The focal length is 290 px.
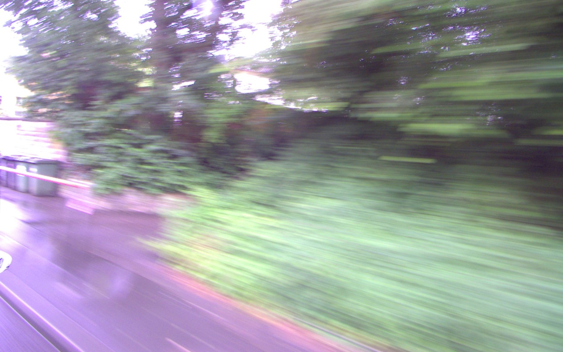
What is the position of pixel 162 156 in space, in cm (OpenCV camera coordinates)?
(-313, -68, 752)

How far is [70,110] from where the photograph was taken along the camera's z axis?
308 inches

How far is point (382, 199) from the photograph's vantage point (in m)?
4.01

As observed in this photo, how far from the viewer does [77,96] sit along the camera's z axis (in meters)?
7.89

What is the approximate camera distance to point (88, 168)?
8.68 meters

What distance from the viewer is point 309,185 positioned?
4.75m

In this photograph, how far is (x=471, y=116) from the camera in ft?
9.02

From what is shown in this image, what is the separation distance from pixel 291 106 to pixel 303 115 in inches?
116

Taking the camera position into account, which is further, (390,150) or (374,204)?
(390,150)

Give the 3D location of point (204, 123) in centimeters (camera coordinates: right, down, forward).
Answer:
(-202, -150, 751)

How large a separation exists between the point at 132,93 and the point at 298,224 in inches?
290

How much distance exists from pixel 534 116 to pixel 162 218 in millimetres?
7220

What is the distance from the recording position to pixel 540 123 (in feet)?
9.57

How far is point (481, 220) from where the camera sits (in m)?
3.01

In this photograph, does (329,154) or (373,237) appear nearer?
(373,237)

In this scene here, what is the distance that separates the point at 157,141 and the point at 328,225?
5971 mm

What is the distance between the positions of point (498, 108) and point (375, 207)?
179 centimetres

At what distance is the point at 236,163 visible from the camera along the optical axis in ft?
30.7

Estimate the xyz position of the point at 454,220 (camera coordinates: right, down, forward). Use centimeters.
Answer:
(189, 39, 319)

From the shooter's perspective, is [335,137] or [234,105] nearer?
[335,137]

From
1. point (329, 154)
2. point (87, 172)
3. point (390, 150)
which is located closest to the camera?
point (390, 150)

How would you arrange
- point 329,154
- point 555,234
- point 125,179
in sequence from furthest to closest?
point 125,179, point 329,154, point 555,234

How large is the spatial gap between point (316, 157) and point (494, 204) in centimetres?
292
